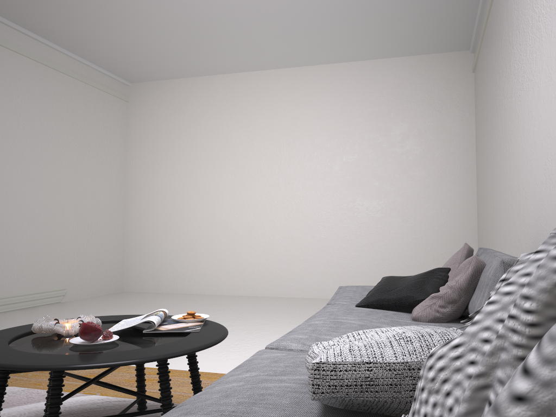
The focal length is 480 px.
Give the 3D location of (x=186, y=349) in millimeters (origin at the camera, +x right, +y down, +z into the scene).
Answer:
(-371, 470, 1611)

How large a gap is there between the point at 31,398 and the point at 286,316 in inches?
114

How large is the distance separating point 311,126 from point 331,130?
0.29m

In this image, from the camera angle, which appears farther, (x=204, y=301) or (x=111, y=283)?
(x=111, y=283)

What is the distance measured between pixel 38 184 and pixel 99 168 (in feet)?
3.73

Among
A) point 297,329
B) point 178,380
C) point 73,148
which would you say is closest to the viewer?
point 297,329

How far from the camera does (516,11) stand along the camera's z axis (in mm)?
3170

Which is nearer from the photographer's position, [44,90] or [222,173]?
[44,90]

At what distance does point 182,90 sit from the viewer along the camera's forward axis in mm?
7234

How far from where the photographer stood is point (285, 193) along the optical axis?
6.71 metres

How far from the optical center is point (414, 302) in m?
2.27

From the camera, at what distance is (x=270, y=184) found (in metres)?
6.77

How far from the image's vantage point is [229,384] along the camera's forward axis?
1216mm

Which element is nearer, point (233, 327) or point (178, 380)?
point (178, 380)

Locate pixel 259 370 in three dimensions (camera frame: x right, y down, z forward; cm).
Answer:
(-10, 45, 134)

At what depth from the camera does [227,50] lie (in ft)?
20.3

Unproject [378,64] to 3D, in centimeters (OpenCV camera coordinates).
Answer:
(109, -194, 646)

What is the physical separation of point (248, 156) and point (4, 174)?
9.90ft

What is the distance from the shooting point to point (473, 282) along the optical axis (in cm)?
208

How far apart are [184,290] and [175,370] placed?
418cm

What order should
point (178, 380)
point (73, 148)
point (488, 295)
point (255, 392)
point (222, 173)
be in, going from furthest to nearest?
point (222, 173)
point (73, 148)
point (178, 380)
point (488, 295)
point (255, 392)

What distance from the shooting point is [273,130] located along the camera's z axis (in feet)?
22.3

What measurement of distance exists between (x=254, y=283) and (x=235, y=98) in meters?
2.68
